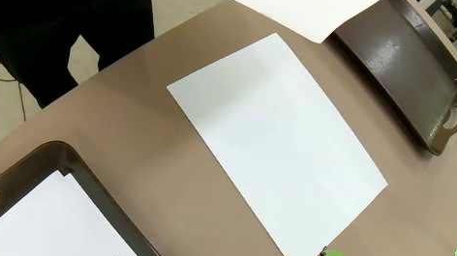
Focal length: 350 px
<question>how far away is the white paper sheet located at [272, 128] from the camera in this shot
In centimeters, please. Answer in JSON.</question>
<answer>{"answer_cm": 47.2}</answer>
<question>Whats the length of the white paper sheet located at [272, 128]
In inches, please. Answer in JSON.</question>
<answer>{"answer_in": 11.6}</answer>
